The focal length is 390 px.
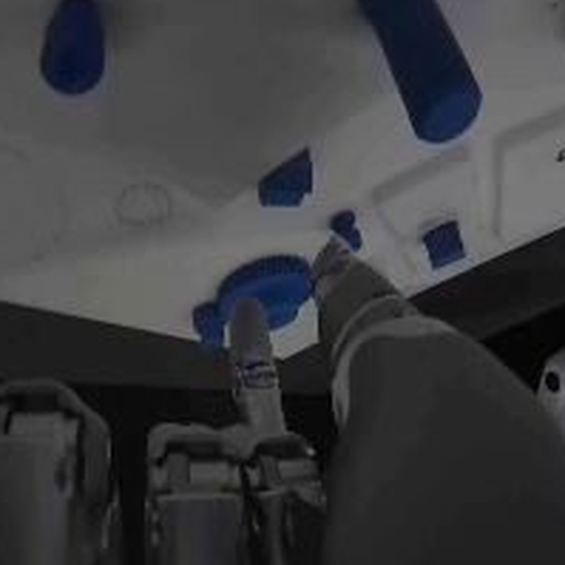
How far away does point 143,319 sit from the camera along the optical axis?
0.234 metres

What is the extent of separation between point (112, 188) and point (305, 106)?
0.076 m

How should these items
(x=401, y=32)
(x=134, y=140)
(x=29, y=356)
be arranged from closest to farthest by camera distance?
(x=401, y=32)
(x=134, y=140)
(x=29, y=356)

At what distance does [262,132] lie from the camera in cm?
12.4

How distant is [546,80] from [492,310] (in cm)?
39.0

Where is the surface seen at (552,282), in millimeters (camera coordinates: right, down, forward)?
(364, -16, 439)

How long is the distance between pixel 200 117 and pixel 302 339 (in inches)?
10.63

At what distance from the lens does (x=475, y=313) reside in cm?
46.0

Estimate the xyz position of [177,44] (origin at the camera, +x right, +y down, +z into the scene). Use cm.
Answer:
(-2.7, -4.8, 8.9)

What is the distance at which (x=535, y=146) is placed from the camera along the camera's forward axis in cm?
16.8

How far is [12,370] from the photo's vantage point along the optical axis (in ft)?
0.746

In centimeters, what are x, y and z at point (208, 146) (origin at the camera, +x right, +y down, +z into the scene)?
(-2.4, -3.6, 12.3)

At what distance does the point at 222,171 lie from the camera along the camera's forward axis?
0.136 metres

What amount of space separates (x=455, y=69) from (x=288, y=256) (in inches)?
6.15

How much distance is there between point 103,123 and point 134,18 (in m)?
0.029

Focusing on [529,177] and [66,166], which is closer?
[66,166]

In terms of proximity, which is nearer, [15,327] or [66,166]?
[66,166]

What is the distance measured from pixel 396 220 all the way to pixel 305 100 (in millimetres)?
108

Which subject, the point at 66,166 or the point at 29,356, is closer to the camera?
the point at 66,166

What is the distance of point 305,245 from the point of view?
218 millimetres

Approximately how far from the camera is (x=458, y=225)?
0.741ft

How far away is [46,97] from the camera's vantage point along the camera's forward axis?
0.085 meters

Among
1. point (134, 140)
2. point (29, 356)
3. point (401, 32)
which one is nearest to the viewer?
point (401, 32)
